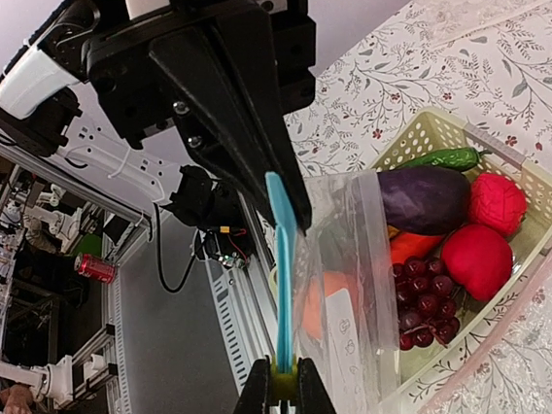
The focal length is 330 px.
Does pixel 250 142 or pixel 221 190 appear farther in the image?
pixel 221 190

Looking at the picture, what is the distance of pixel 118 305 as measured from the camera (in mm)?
786

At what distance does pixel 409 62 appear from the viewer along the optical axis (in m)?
0.508

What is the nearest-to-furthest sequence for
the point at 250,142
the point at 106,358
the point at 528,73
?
1. the point at 250,142
2. the point at 528,73
3. the point at 106,358

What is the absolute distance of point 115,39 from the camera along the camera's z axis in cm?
10.7

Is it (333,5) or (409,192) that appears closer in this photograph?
(409,192)

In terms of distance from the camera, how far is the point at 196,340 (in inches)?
21.72

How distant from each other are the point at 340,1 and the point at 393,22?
0.118 m

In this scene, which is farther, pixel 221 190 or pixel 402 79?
pixel 221 190

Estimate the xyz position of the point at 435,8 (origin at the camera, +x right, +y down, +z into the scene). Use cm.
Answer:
(28.8, -35.8, 47.5)

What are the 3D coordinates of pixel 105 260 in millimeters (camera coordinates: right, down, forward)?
(-485, 154, 850)

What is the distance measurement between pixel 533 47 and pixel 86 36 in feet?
1.858

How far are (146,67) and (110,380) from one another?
833 mm

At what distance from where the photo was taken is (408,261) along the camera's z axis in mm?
304

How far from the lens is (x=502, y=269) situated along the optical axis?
253mm

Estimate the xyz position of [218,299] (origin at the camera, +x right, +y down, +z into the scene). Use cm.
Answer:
(-10.1, 16.3, 56.1)

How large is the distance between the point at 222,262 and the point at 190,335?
15.4 centimetres

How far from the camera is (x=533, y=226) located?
0.950 feet

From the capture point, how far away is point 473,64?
16.58 inches

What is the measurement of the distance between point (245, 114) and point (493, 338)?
0.342m

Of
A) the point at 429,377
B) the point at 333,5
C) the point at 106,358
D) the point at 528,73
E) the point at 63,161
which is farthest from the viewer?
the point at 106,358

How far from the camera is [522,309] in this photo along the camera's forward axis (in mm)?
270

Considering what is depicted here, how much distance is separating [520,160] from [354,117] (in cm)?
32.0
